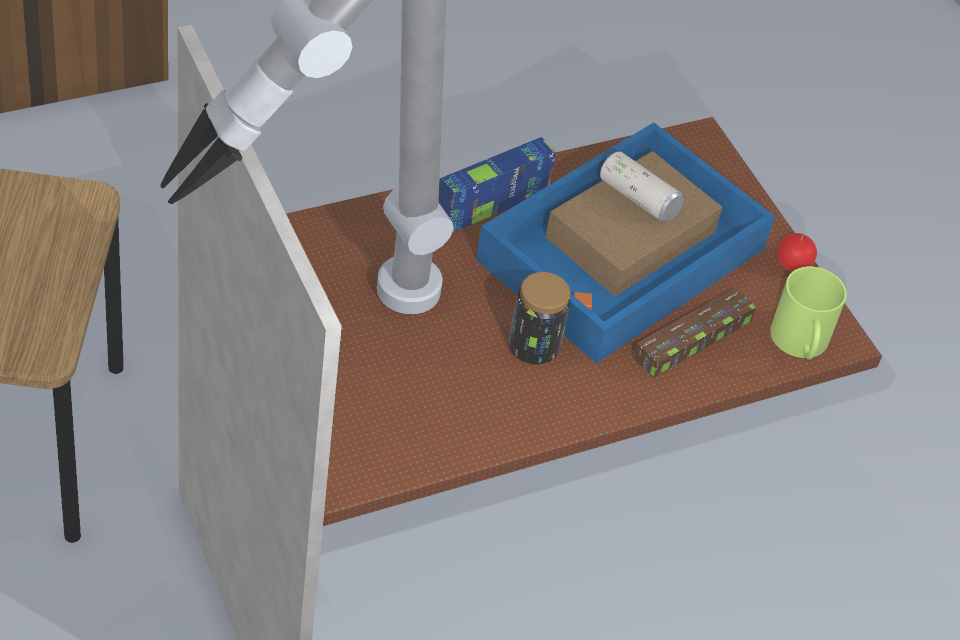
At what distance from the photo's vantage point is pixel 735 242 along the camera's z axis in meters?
2.945

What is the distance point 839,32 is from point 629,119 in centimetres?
62.2

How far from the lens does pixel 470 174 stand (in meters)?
2.956

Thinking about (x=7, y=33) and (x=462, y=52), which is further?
(x=462, y=52)

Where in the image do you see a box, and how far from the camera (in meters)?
[629,230], 2.955 meters

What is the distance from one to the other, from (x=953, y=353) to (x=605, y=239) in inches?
47.64

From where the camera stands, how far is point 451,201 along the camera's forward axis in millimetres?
2944

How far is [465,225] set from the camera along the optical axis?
3.002 m

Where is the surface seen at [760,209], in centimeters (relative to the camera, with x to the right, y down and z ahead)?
(43.3, -17.1, 299.9)

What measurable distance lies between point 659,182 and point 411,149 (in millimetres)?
487

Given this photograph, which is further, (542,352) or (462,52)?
(462,52)

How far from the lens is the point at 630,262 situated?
9.549 feet

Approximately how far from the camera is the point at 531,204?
2.952 m

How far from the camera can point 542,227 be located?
3.020 m

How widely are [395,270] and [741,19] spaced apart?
1890 mm

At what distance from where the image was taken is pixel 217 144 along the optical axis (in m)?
2.434

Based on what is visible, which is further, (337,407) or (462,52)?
(462,52)

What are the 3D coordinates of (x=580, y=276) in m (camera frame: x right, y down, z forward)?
(0.153, -0.066, 2.961)
